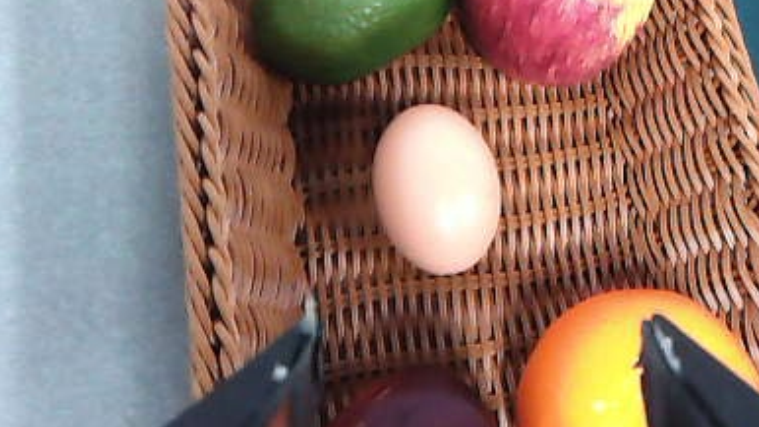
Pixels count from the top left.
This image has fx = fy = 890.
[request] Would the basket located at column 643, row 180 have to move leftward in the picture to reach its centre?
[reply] Yes.
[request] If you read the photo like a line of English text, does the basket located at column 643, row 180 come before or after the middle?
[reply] After.
